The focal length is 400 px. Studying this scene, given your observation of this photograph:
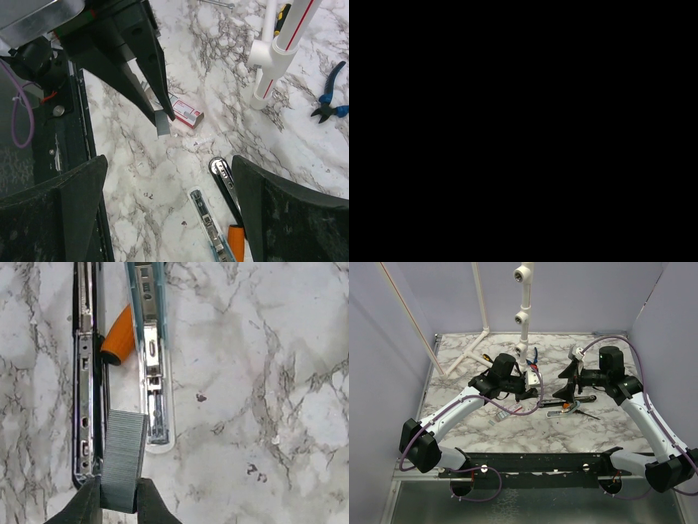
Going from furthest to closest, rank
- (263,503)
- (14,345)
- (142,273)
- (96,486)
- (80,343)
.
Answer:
1. (14,345)
2. (80,343)
3. (263,503)
4. (142,273)
5. (96,486)

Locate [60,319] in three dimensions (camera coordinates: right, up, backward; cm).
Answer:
(-11.6, 7.4, -40.2)

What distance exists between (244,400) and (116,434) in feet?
0.84

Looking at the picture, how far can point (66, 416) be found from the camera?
36.9 centimetres

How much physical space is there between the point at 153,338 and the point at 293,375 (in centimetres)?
13.4

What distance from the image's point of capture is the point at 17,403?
1.225 ft

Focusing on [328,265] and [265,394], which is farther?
[328,265]

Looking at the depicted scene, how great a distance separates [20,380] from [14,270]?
126mm

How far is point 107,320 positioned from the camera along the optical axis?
15.75 inches

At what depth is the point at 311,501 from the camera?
0.34 metres

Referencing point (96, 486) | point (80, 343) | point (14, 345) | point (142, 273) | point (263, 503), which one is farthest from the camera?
point (14, 345)

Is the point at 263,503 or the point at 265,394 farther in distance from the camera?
the point at 265,394

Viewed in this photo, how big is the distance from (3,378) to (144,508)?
0.32m

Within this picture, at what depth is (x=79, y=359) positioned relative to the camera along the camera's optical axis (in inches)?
14.17

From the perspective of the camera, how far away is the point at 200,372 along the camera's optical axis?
380 mm

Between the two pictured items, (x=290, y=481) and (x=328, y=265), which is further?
(x=328, y=265)

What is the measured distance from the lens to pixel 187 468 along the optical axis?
35.1 cm

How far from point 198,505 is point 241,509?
0.122ft

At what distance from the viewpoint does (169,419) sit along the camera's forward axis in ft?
1.18

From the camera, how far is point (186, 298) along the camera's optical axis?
406 millimetres

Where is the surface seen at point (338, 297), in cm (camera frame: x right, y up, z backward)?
(15.5, 8.9, -40.3)

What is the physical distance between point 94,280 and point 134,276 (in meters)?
0.10

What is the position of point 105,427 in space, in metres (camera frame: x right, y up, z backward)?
(-0.063, -0.032, -0.355)
